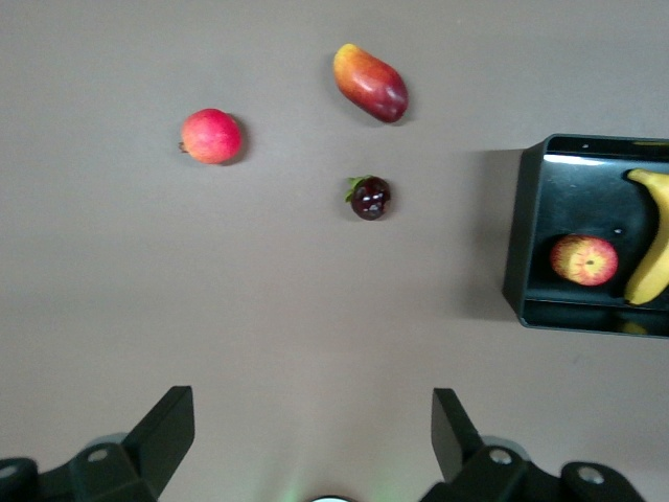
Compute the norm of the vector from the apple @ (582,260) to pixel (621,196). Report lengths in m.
My estimate is 0.130 metres.
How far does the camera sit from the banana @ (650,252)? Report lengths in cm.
Maybe 56.5 centimetres.
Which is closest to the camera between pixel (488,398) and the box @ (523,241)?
The box @ (523,241), I think.
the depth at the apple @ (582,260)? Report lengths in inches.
I'd estimate 20.9 inches.
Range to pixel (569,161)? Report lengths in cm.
Roughly 57.0 centimetres.
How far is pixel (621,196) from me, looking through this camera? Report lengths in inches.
The depth is 22.6 inches.
